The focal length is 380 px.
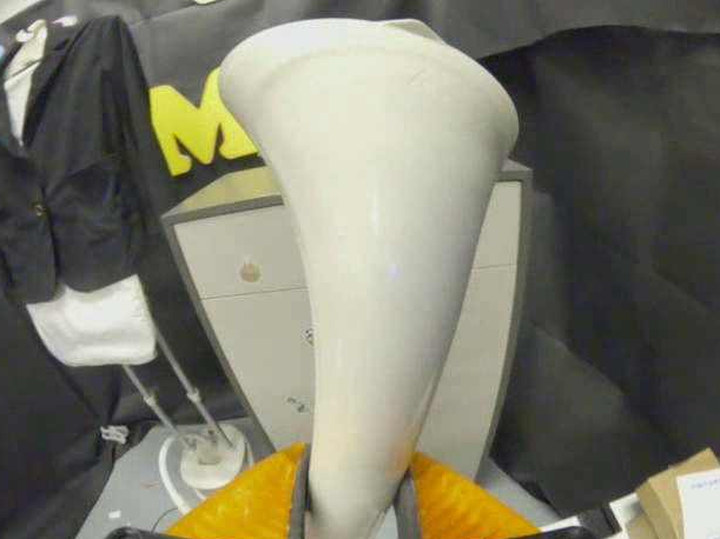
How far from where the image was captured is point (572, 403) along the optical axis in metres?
0.672

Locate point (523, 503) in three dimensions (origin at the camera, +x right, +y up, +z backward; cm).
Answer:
(33.0, -52.3, -55.9)

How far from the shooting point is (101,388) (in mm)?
843

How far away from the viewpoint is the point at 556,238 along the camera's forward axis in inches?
27.16

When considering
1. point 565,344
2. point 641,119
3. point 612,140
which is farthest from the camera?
point 565,344

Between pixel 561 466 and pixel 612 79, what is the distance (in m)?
0.885

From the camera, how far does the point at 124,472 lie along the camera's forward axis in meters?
0.695

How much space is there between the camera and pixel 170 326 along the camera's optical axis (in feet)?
2.424

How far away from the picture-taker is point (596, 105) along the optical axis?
0.493m

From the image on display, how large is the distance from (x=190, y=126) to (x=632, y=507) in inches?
48.49

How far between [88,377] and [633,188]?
1.339 m

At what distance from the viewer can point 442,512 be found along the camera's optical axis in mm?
82

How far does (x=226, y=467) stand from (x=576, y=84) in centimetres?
106.9

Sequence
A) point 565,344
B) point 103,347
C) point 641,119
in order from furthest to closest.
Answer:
point 565,344 > point 103,347 > point 641,119

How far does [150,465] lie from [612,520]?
104.1cm

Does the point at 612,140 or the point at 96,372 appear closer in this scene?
the point at 612,140

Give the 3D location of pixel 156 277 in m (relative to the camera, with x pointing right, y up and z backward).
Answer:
(-0.418, -0.011, -0.701)

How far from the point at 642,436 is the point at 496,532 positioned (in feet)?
2.304

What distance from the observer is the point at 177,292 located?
720 millimetres

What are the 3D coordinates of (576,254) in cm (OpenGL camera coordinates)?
(41.8, 4.0, -65.0)

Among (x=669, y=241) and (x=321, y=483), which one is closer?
(x=321, y=483)

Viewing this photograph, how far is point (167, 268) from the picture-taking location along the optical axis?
0.701 m

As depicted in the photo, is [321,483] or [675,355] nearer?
[321,483]
